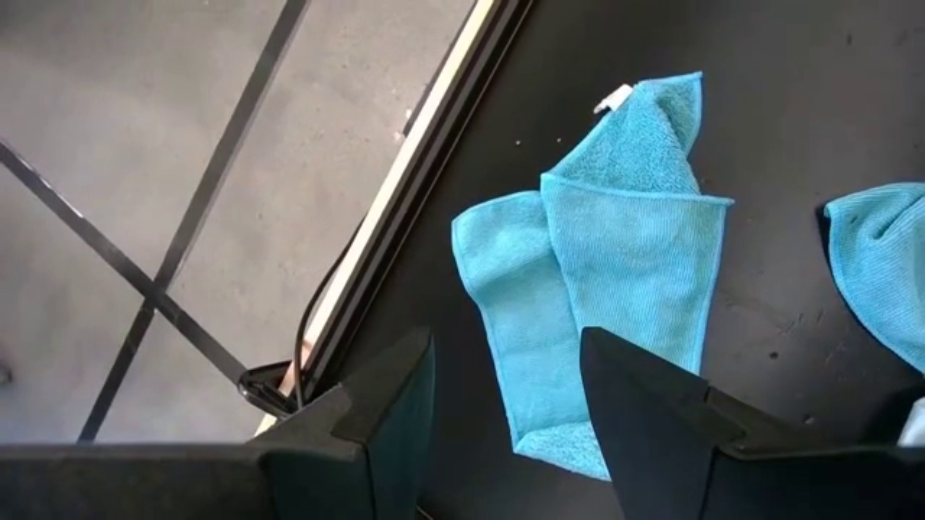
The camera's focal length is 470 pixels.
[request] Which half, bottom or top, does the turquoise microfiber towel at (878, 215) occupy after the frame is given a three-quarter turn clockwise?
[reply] Top
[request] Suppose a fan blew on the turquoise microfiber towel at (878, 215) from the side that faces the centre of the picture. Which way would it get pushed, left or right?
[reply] Right
